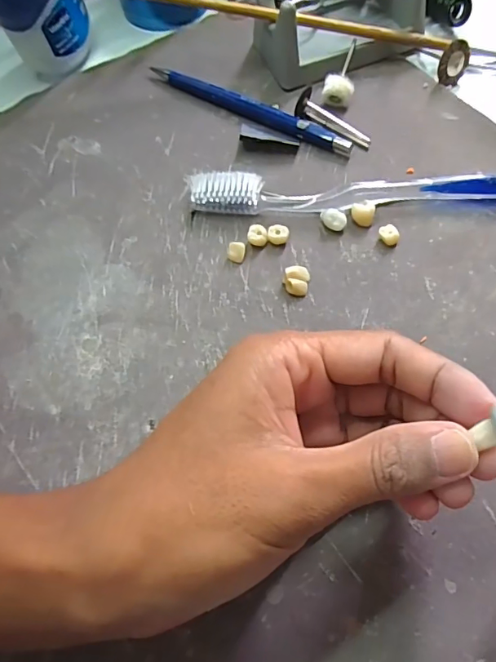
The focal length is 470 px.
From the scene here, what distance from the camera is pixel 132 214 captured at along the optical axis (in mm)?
258

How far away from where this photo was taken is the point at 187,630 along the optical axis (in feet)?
0.549

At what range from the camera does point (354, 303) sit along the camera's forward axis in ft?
0.717

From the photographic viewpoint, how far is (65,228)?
10.20 inches

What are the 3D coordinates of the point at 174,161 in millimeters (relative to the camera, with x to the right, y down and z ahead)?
(-39, -94, 273)

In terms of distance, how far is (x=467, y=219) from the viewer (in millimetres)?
232

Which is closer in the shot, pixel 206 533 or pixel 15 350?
pixel 206 533

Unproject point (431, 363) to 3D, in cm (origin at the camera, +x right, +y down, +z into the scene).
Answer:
(5.8, 1.0, 14.1)

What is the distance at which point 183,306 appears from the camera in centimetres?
23.0

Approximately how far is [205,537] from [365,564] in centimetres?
8.3

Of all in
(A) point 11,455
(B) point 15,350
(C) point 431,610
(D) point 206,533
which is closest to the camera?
(D) point 206,533

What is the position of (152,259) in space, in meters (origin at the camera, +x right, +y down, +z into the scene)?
(-0.046, -0.035, 0.244)

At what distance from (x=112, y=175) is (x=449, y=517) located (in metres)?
0.241

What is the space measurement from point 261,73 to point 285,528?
0.276m

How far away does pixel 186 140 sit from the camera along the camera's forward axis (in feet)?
0.913

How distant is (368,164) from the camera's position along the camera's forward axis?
0.840ft

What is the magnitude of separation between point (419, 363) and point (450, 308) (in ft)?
0.270

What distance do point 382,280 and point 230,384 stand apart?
0.113 m

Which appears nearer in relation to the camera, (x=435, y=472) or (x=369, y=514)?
(x=435, y=472)

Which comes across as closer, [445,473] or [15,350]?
[445,473]

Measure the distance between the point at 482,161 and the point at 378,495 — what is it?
0.205 meters

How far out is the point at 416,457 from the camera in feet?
0.419

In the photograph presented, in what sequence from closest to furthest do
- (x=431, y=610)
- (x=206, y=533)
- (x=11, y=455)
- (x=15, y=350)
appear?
(x=206, y=533) < (x=431, y=610) < (x=11, y=455) < (x=15, y=350)
